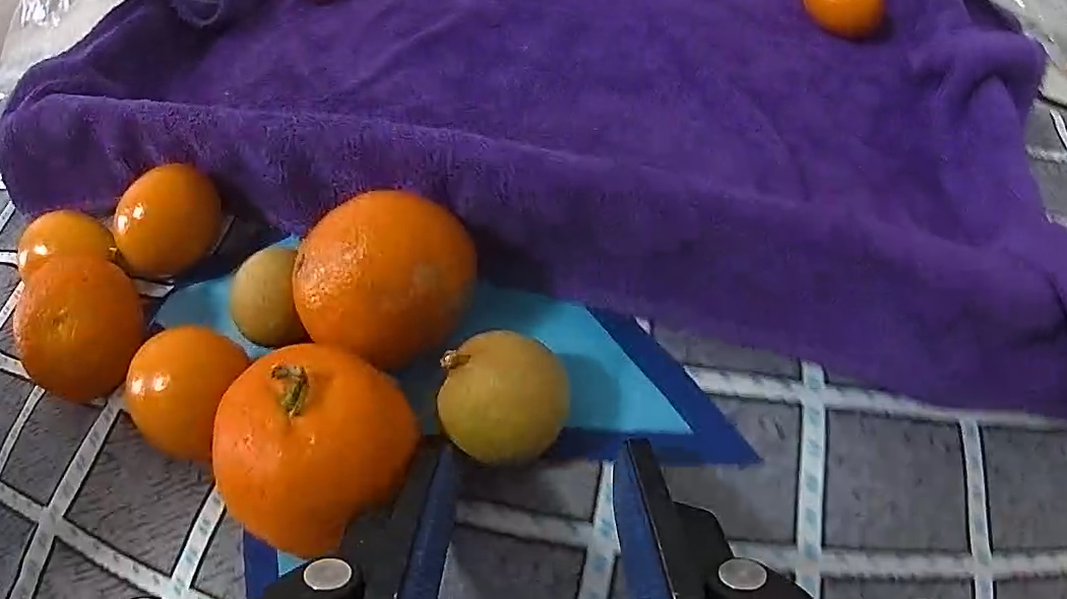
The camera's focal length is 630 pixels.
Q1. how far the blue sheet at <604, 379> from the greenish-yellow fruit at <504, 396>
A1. 1.3 in.

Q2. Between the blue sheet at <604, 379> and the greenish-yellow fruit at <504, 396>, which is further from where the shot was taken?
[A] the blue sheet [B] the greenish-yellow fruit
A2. A

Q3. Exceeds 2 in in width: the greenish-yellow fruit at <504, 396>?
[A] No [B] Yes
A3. A

